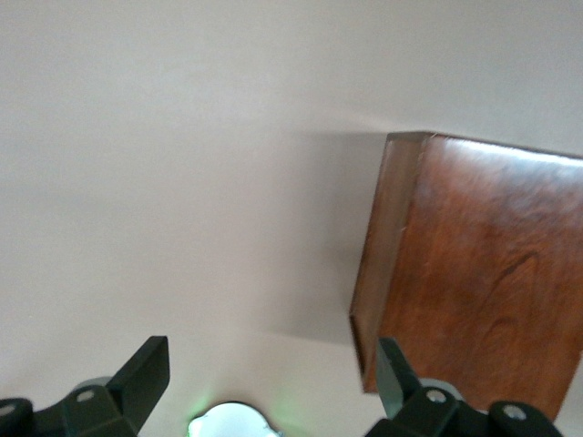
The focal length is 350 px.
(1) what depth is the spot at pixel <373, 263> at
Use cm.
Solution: 53.9 cm.
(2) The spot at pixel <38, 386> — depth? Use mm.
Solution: 748 mm.
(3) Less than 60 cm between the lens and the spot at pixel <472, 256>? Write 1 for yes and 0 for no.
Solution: 1
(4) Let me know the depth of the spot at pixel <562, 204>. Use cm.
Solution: 39.7 cm.
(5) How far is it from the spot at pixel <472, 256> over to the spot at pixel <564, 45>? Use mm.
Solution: 403 mm.
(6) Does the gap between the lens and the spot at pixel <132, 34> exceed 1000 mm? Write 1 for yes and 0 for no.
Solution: 0
